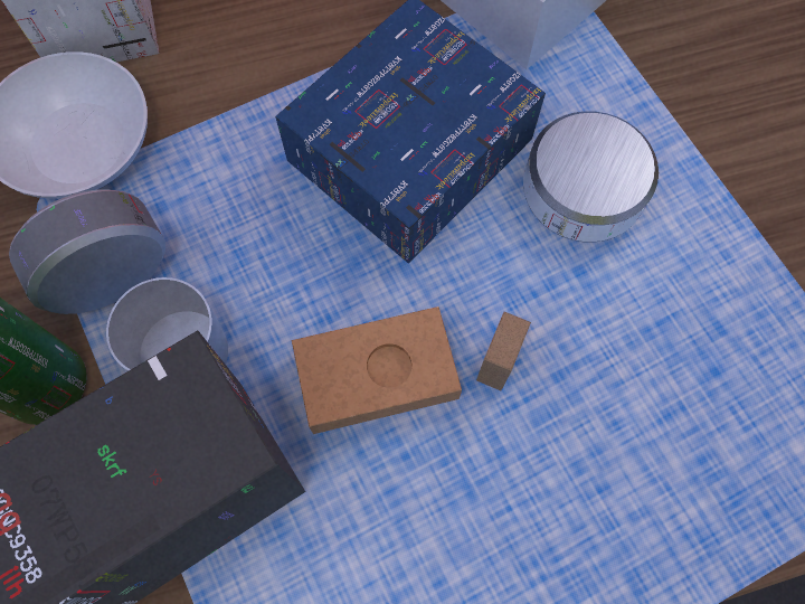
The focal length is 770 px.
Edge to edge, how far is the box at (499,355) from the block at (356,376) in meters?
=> 0.013 metres
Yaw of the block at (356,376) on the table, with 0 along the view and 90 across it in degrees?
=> 76 deg
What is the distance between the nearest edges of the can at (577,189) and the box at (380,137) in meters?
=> 0.009 metres
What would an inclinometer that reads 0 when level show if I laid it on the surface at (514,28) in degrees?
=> 90 deg
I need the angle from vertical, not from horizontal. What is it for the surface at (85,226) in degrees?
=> 76 deg
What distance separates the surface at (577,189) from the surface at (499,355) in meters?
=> 0.130 metres
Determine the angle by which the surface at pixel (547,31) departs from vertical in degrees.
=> 0 deg
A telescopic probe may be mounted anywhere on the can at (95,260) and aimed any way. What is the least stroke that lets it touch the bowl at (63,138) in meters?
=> 0.033 metres
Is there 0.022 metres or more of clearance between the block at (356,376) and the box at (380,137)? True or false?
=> True
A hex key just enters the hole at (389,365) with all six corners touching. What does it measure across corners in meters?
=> 0.028 metres
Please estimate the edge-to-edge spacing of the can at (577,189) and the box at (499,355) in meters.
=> 0.083 metres
